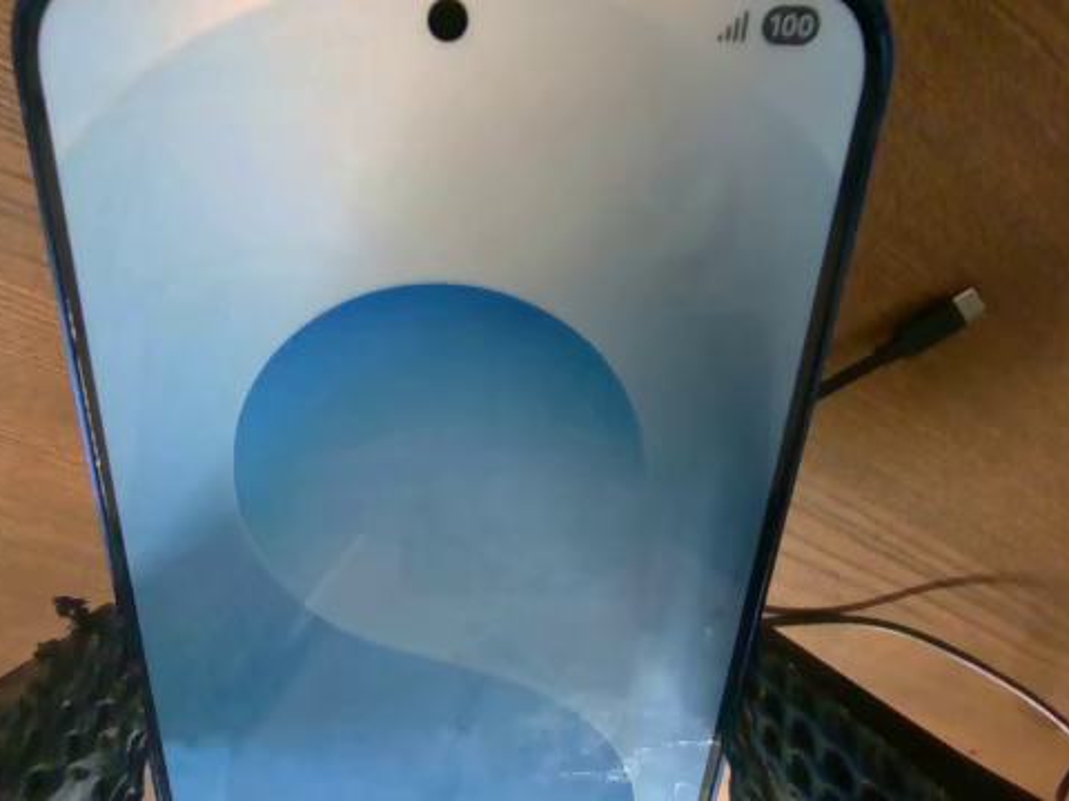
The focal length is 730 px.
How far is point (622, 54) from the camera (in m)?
0.059
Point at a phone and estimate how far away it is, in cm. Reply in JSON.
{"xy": [450, 225], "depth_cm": 6.5}
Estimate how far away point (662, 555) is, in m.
0.078
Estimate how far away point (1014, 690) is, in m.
0.377
